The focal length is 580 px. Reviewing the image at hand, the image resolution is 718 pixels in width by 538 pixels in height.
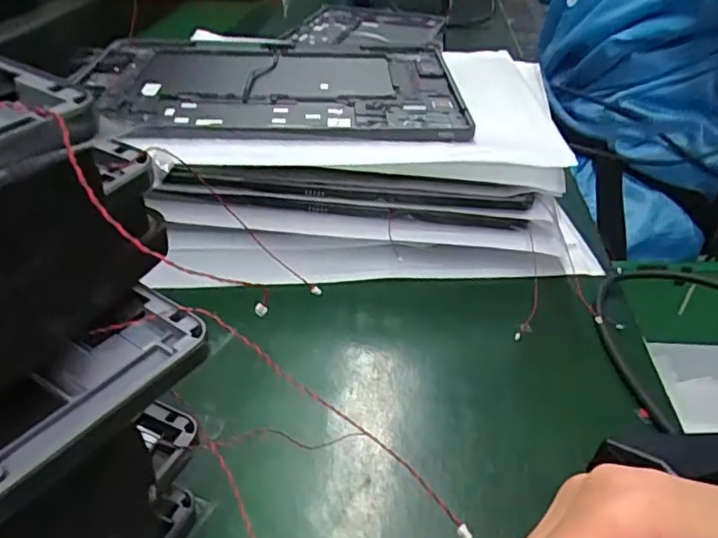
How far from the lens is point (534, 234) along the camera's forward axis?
34.7 cm

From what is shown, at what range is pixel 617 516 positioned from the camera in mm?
130

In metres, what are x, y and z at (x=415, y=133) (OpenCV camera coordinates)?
(0.033, -0.079, 0.340)

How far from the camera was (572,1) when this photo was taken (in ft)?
2.193

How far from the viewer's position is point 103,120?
13.43 inches

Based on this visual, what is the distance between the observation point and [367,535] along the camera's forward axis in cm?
22.4

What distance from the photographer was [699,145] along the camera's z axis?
0.616 m

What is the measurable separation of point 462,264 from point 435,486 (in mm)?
157

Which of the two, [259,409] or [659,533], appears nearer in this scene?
[659,533]

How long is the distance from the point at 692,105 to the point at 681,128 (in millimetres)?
27

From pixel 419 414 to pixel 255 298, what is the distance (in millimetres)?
123

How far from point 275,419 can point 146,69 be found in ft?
0.911

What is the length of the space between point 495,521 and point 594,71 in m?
0.538

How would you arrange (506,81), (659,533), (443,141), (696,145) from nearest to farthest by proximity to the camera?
(659,533) < (443,141) < (506,81) < (696,145)

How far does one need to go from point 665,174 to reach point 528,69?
0.901ft

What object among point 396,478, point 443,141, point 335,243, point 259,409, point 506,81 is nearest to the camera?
point 396,478

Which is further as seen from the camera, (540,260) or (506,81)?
(506,81)

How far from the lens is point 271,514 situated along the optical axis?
230 mm

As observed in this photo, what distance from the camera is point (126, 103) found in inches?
14.21

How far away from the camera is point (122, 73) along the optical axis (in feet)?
1.317

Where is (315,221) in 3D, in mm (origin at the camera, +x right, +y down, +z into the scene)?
(-27, -29, 359)

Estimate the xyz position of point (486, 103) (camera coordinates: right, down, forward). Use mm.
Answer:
(118, -153, 540)

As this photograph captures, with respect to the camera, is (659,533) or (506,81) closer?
(659,533)
